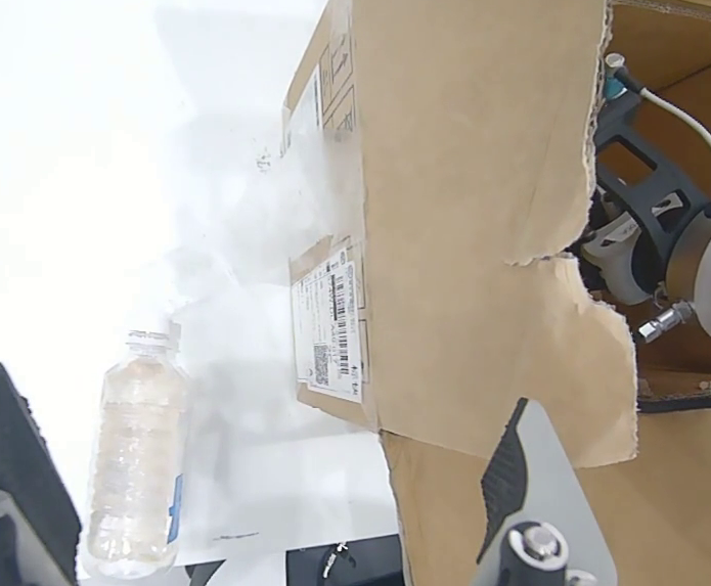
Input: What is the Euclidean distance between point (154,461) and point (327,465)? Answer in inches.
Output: 5.9
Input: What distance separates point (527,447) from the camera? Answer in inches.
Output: 4.4
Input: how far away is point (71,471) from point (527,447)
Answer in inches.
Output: 13.1
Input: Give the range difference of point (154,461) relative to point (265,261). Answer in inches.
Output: -3.7
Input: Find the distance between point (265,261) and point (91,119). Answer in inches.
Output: 6.5
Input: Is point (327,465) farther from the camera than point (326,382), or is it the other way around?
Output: point (327,465)
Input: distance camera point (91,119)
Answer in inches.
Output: 13.9
